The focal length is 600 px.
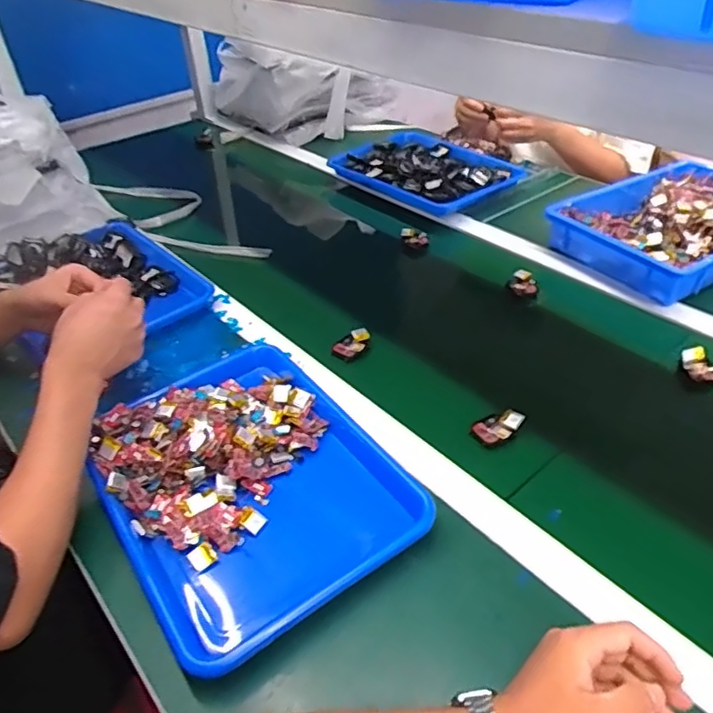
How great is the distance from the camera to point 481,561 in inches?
20.65

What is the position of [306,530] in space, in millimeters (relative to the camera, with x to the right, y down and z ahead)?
(-47, 164, 560)

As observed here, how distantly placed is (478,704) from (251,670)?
0.602 ft

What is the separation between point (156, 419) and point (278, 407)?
0.424ft

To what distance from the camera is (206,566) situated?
0.530m

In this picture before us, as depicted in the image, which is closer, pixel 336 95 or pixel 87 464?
pixel 87 464

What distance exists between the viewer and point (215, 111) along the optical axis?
58.12 inches

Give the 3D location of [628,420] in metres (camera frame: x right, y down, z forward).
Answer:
(0.337, 0.080, 0.738)

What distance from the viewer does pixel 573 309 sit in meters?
0.803

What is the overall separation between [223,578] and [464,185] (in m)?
0.768

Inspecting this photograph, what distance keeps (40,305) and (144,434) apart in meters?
0.241

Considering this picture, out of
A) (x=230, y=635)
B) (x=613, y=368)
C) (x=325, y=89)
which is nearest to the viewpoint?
(x=230, y=635)

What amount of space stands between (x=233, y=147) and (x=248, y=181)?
0.091 meters

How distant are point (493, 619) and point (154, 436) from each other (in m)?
0.375

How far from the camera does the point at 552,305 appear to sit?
0.812 meters

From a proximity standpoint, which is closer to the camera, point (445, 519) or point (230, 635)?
point (230, 635)

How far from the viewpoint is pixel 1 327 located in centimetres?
75.1

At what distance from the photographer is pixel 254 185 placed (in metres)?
1.445

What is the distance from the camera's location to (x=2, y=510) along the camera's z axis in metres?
0.498

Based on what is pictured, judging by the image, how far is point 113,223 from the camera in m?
1.010

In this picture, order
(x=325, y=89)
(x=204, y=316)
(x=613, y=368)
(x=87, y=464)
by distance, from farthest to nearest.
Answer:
(x=325, y=89) → (x=204, y=316) → (x=613, y=368) → (x=87, y=464)

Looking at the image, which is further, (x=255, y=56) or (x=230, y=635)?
(x=255, y=56)

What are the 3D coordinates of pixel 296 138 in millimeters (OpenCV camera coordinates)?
(-133, -483, 1317)
